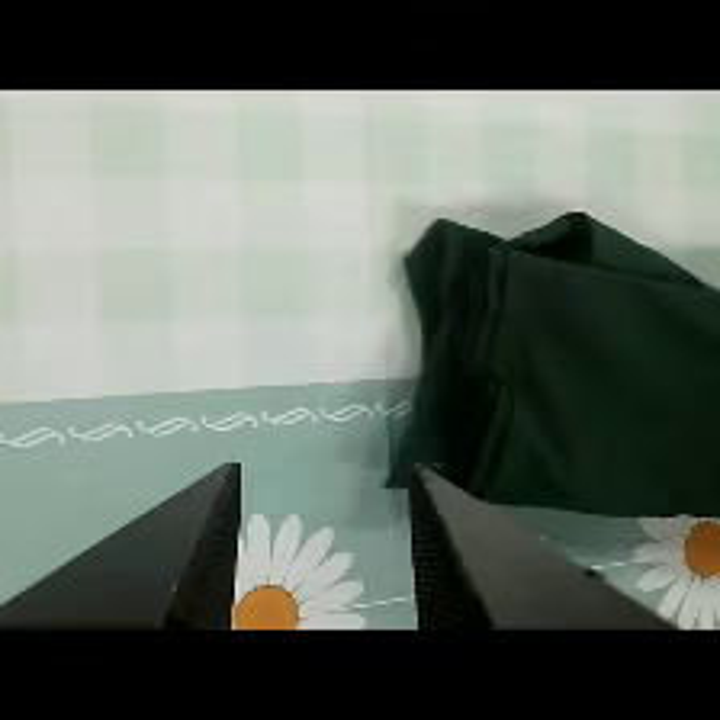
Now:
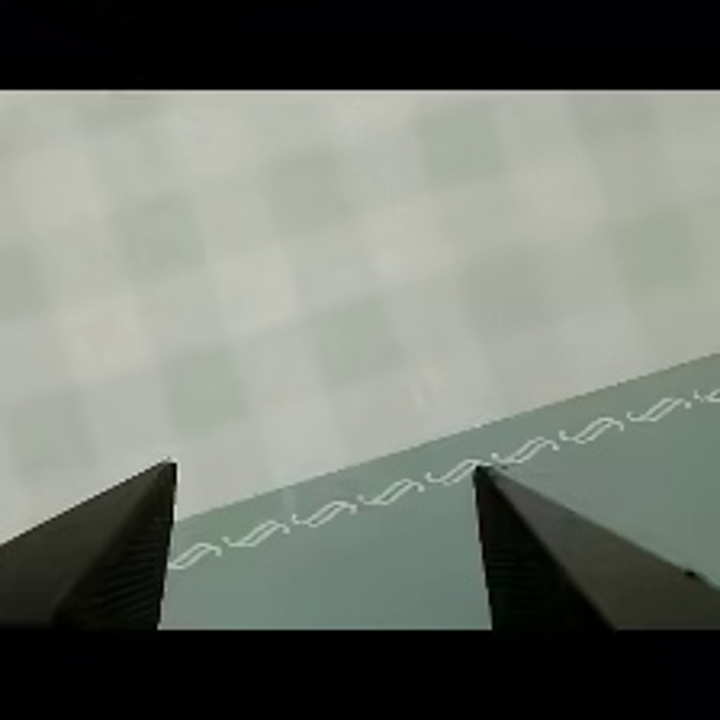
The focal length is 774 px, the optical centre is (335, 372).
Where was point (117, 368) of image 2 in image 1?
[208, 244]
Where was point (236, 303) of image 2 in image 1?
[319, 221]
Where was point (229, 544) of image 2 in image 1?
[266, 419]
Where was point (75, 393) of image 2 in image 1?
[167, 256]
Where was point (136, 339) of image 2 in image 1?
[231, 225]
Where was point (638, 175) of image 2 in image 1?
[619, 218]
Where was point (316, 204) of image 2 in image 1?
[398, 163]
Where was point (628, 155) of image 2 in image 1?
[616, 203]
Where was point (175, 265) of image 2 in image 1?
[277, 174]
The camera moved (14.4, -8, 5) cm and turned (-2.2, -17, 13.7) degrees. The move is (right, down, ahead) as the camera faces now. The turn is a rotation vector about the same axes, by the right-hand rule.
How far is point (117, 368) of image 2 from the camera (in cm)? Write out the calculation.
In image 1: (208, 244)
Lens distortion: small
Without the rotation = (208, 244) rotated by (2.2, 17, -13.7) degrees = (407, 221)
Parallax in x = 407 - 117 = 290 px
Pixels from centre = 407 - 335 = 72 px
Depth = (focal length * move right - pixels from centre * move ahead) / parallax = (774 * 14.4 - 72 * 5) / 290 = (11145.6 - 360) / 290 = 10785.6 / 290 = 37.2 cm
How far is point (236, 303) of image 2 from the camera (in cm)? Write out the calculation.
In image 1: (319, 221)
Lens distortion: small
Without the rotation = (319, 221) rotated by (2.2, 17, -13.7) degrees = (511, 165)
Parallax in x = 511 - 236 = 275 px
Pixels from centre = 511 - 335 = 176 px
Depth = (focal length * move right - pixels from centre * move ahead) / parallax = (774 * 14.4 - 176 * 5) / 275 = (11145.6 - 880) / 275 = 10265.6 / 275 = 37.3 cm
